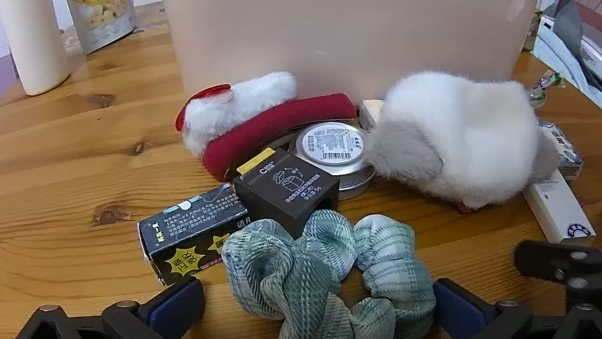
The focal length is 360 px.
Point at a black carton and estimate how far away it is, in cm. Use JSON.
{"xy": [181, 240], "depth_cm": 14.4}
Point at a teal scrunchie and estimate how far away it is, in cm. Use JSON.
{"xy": [280, 276], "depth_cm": 11.3}
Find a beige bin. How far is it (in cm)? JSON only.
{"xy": [352, 15], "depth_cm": 19.0}
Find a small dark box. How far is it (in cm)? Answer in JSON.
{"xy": [283, 188], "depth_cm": 15.9}
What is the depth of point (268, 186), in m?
0.159
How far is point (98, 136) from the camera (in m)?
0.240
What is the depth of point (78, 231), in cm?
17.4
